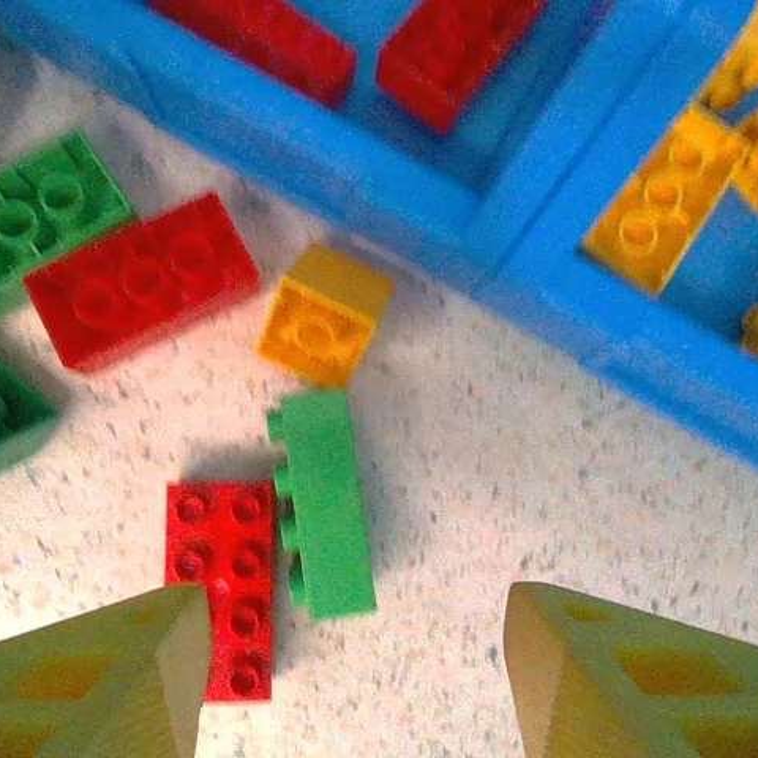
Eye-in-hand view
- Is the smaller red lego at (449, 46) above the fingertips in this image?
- Yes.
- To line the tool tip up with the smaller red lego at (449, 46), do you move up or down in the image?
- Up, toward the smaller red lego at (449, 46).
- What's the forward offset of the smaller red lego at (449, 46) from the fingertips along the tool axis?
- 15.9 centimetres along the approach axis.
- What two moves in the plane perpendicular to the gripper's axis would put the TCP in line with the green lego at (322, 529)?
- The gripper should go 0.9 centimetres to the left and 4.1 centimetres down.
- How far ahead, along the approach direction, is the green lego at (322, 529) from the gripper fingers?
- Roughly 6.9 centimetres ahead of the tips.
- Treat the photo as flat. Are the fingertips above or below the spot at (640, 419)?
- In the photo, the fingertips are below the spot at (640, 419).
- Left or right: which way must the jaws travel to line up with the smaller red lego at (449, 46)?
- I'm going with right.
